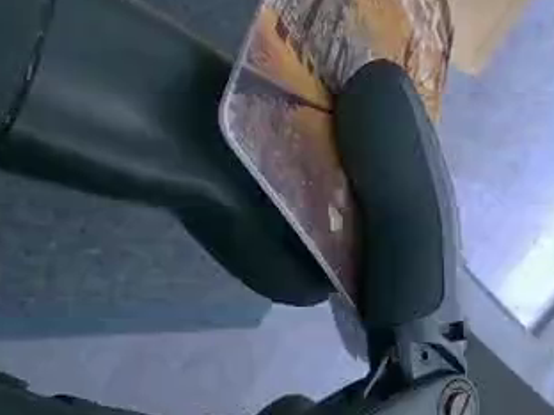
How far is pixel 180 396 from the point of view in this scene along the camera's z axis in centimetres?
231.9

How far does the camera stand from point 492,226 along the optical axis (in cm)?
275.4

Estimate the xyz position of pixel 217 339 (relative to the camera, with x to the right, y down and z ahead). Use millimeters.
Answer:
(-162, 378, 2214)

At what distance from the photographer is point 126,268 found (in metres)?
1.808

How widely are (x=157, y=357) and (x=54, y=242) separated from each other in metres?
0.607

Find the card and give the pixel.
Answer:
(331, 71)

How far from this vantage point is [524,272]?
324.3 cm

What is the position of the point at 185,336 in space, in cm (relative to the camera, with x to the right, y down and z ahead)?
(-23.9, 35.0, 211.8)

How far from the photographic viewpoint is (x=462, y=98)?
82.76 inches

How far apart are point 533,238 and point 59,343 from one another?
77.29 inches

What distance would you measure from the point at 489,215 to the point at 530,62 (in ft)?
2.242

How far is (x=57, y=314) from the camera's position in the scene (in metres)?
1.793

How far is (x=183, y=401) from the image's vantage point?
92.86 inches

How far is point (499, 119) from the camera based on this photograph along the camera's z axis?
2.287 meters
